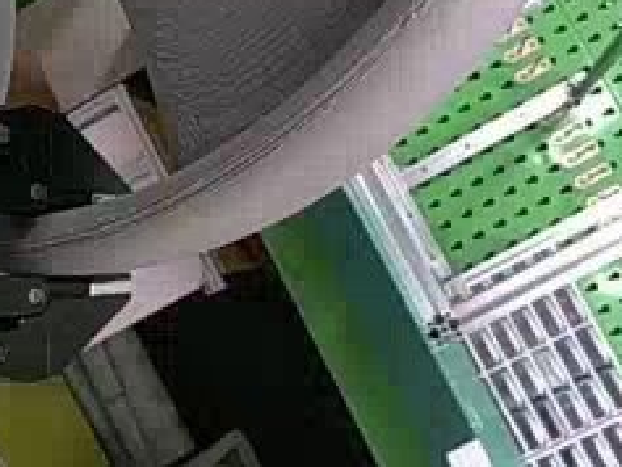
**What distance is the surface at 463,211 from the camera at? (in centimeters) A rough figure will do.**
115 cm.

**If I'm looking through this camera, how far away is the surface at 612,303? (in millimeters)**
1077 mm.

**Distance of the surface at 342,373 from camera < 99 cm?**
Yep.

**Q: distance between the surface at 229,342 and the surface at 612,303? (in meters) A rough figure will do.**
0.82 m.

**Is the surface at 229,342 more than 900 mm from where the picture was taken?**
Yep.

